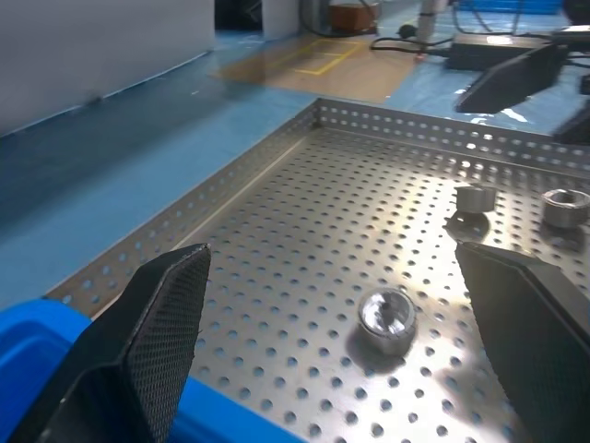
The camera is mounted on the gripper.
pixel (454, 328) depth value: 0.238 m
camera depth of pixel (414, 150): 0.439 m
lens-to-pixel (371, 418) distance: 0.194 m
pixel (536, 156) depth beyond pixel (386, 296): 0.157 m
